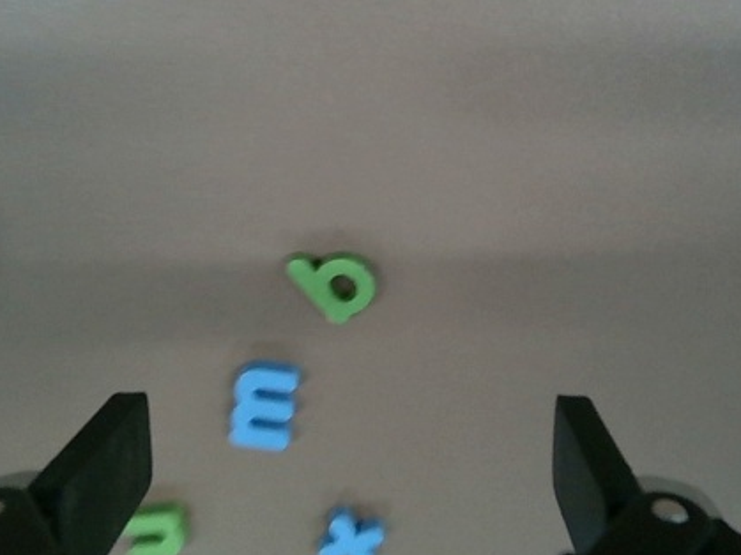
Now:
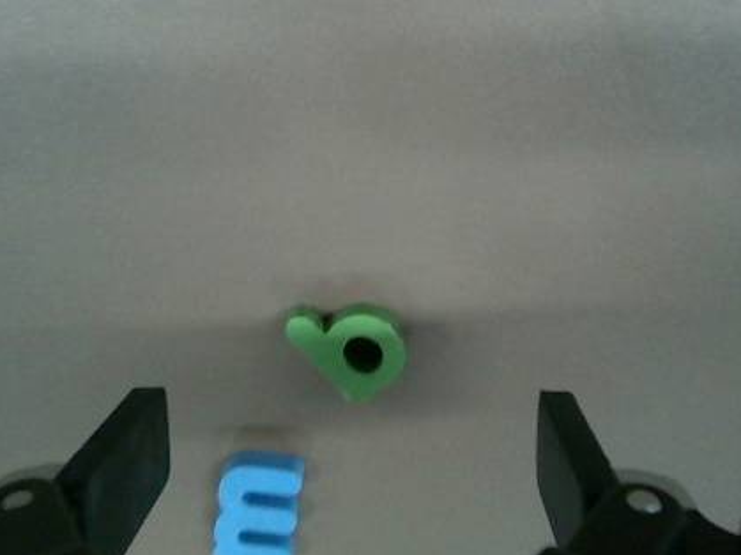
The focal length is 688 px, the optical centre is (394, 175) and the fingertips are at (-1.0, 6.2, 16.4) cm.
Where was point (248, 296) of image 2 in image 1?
[257, 241]
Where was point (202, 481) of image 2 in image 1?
[222, 382]
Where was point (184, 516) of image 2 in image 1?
[207, 409]
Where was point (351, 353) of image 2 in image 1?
[334, 287]
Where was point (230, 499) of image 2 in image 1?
[244, 394]
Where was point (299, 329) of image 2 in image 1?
[297, 268]
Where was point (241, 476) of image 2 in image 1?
[252, 376]
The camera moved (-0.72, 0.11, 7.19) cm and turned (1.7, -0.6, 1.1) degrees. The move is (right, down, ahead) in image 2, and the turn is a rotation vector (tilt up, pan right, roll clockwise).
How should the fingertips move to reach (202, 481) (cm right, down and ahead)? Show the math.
Match in image 1: (222, 382)
Lens distortion: small
Corrected for the turn = (222, 382) rotated by (-1.7, 0.6, -1.1) degrees = (232, 407)
Shift in y = 407 - 481 = -74 px
Pixels from centre = 407 - 175 = 232 px
Depth = (focal length * move down - pixels from centre * move ahead) / shift = (688 * 0.11 - 232 * 7.19) / (-74) = (75.68 - 1668.08) / (-74) = -1592.4 / (-74) = 21.5 cm
Right of the camera ≈ -6.1 cm
Down from the camera ≈ 9.7 cm
Offset = (right, down, depth) - fingertips = (-6.1, 9.7, 21.5) - (-1.0, 6.2, 16.4) = (-5.1, 3.5, 5.1) cm
If I closed now, would that point be between the fingertips? no
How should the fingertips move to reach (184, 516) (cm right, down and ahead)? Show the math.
Match in image 1: (207, 409)
Lens distortion: small
Corrected for the turn = (207, 409) rotated by (-1.7, 0.6, -1.1) degrees = (218, 435)
Shift in y = 435 - 516 = -81 px
Pixels from centre = 435 - 175 = 260 px
Depth = (focal length * move down - pixels from centre * move ahead) / shift = (688 * 0.11 - 260 * 7.19) / (-81) = (75.68 - 1869.4) / (-81) = -1793.72 / (-81) = 22.1 cm
Right of the camera ≈ -6.8 cm
Down from the camera ≈ 11.1 cm
Offset = (right, down, depth) - fingertips = (-6.8, 11.1, 22.1) - (-1.0, 6.2, 16.4) = (-5.8, 4.9, 5.7) cm
If I closed now, would that point be between the fingertips? no
